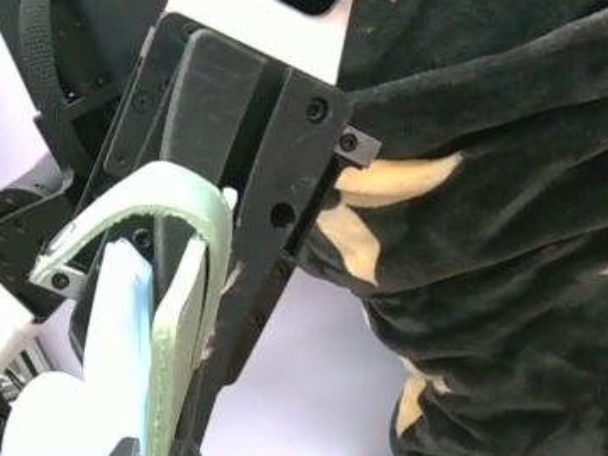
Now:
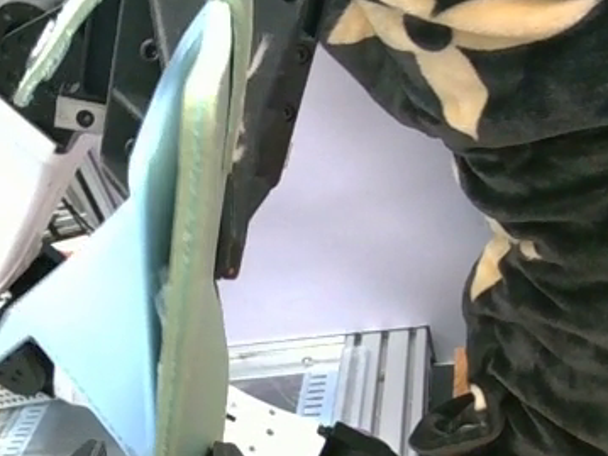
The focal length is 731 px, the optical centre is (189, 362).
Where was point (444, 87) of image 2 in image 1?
[341, 240]
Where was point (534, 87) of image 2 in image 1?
[417, 237]
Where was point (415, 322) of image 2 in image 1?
out of view
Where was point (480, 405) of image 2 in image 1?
out of view
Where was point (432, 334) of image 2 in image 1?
out of view
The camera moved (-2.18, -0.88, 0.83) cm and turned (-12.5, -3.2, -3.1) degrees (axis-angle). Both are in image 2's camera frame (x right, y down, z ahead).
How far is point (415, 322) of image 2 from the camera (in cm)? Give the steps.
Match in image 1: out of view, so can't triangulate
Estimated depth ≈ 79.7 cm
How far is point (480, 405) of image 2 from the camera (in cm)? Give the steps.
Match in image 1: out of view, so can't triangulate
Estimated depth ≈ 59.5 cm
